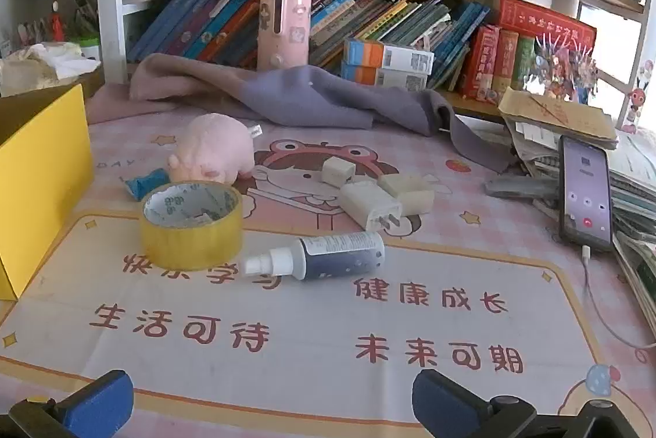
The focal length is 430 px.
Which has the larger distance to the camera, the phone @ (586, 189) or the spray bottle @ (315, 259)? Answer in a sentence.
As for the phone @ (586, 189) and the spray bottle @ (315, 259), the farther away is the phone.

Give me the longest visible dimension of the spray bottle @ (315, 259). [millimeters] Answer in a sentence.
The true length of the spray bottle @ (315, 259), not its pixel size, is 118 millimeters.

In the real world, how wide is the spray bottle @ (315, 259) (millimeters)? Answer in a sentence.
The real width of the spray bottle @ (315, 259) is roughly 34 millimeters.

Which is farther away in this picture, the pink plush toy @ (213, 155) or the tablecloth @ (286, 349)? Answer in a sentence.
Between the pink plush toy @ (213, 155) and the tablecloth @ (286, 349), the one lying at greater depth is the pink plush toy.

